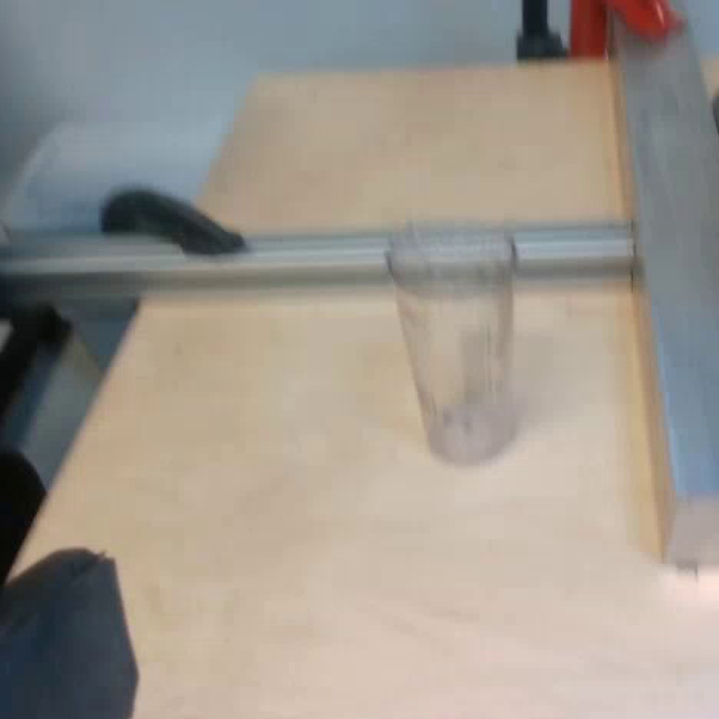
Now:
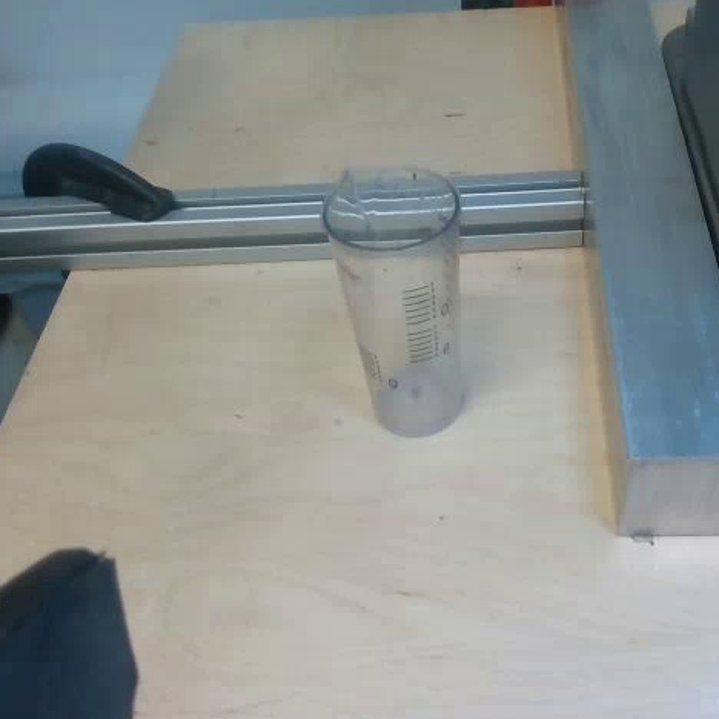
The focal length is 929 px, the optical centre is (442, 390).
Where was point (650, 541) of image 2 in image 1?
[695, 572]
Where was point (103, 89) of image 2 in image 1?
[168, 134]
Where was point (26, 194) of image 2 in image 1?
[102, 230]
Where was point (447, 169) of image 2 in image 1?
[501, 214]
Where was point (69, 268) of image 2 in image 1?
[140, 300]
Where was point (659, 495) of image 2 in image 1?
[704, 531]
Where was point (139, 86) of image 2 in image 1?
[202, 132]
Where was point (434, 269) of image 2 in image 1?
[490, 312]
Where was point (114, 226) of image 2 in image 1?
[186, 267]
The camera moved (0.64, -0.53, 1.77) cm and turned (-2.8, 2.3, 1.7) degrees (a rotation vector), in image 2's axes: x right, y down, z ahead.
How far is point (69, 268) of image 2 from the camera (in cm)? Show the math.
Match in image 1: (140, 300)
Lens distortion: small
With the camera's turn undone = (140, 300) rotated by (2.8, -2.3, -1.7) degrees = (93, 262)
Shift in x = 93 − 69 = 24 px
Pixels from centre = 93 − 442 = -349 px
Depth = (focal length × move right − pixels from centre × move ahead) ÷ shift = (929 × 0.64 − (-349) × 1.77) ÷ 24 = (594.56 − (-617.73)) ÷ 24 = 1212.29 ÷ 24 = 50.5 cm
